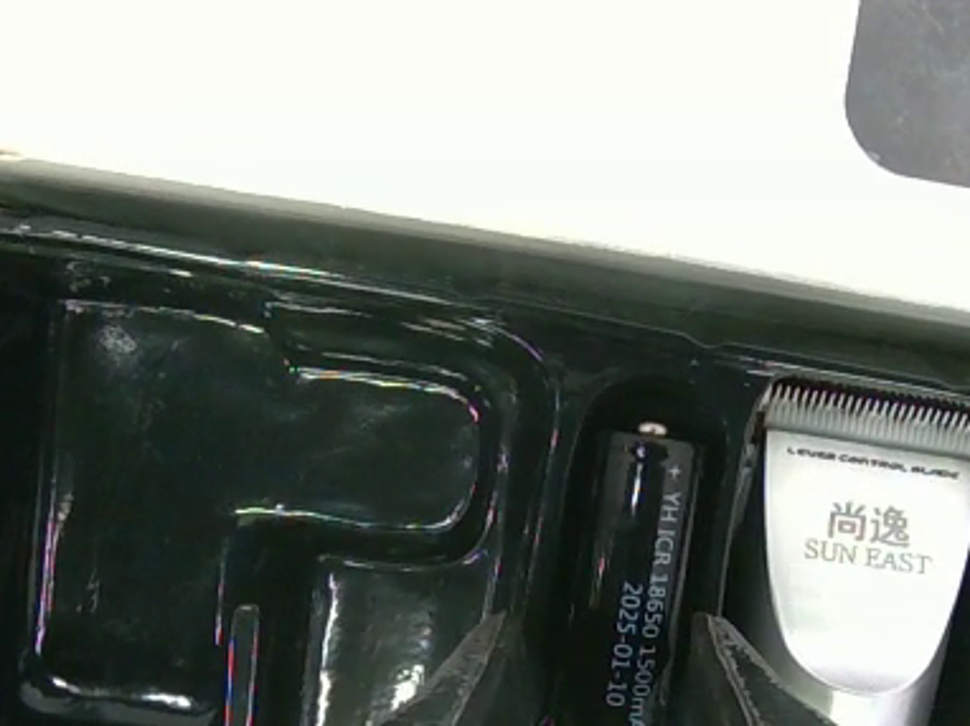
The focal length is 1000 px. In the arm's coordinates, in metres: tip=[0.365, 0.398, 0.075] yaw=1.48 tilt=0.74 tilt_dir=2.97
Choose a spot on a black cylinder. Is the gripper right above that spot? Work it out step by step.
Black cylinder: pixel (620, 658)
Where the gripper would land: (605, 636)
Gap right in the image ≈ 0.002 m
Gap up in the image ≈ -0.004 m
Image right, in the arm's axes = (cos(yaw), sin(yaw)) = (cos(1.48), sin(1.48)) = (0.091, 0.996)
Image up, in the arm's axes = (-sin(yaw), cos(yaw)) = (-0.996, 0.091)
Move = gap right * image right + gap up * image up = 0.002 * (0.091, 0.996) + (-0.004) * (-0.996, 0.091) = (0.004, 0.002) m
New position = tip + move = (0.365, 0.398) + (0.004, 0.002) = (0.369, 0.400) m
Length of the move = sqrt(0.004^2 + 0.002^2) = 0.004 m
Lined up (within 0.02 m)? 0.004 < 0.02, so yes
